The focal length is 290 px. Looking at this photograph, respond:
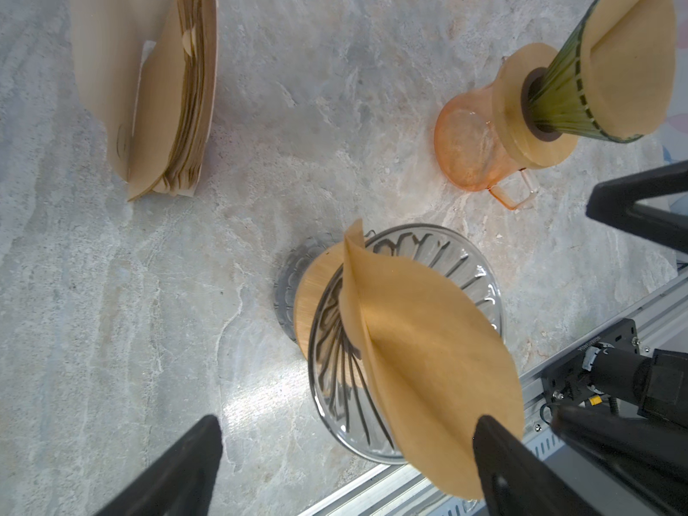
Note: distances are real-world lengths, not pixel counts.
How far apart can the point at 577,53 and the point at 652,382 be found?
1.208 ft

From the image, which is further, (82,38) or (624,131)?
(624,131)

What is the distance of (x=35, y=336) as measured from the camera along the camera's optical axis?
233mm

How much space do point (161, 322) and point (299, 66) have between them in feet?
0.86

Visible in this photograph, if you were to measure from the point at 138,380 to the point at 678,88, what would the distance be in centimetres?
85.9

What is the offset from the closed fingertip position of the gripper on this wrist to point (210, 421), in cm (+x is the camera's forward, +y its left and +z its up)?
(-0.5, 4.2, 0.6)

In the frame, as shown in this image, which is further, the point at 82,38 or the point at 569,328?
the point at 569,328

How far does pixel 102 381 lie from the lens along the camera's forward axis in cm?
24.7

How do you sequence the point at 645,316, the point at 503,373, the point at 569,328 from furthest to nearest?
1. the point at 645,316
2. the point at 569,328
3. the point at 503,373

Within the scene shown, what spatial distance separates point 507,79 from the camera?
0.25 m

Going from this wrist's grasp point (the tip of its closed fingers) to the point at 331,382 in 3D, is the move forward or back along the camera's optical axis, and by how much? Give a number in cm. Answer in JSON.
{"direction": "forward", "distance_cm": 3.9}

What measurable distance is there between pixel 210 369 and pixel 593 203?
302mm

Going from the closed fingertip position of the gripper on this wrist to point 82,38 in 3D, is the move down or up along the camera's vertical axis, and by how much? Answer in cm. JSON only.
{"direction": "up", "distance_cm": 16.2}

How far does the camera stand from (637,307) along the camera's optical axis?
465 millimetres

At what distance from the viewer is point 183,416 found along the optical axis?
0.27m

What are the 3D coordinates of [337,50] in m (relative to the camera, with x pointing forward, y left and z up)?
(0.303, 0.007, 0.200)

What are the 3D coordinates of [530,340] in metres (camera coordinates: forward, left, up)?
(0.393, -0.260, -0.107)

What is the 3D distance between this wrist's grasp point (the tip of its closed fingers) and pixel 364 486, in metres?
0.30

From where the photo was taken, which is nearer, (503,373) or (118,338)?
(503,373)

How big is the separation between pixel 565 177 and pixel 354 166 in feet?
1.05

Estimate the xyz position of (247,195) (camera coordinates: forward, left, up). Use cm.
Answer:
(27.9, 9.2, 5.6)

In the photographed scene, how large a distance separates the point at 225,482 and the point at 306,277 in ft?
0.75

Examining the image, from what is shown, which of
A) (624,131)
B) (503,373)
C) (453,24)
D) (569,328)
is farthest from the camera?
(569,328)

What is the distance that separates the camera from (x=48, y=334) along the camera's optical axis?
0.773ft

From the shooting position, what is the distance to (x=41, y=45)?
232 mm

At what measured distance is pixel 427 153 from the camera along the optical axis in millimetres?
338

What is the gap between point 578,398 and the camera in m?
0.41
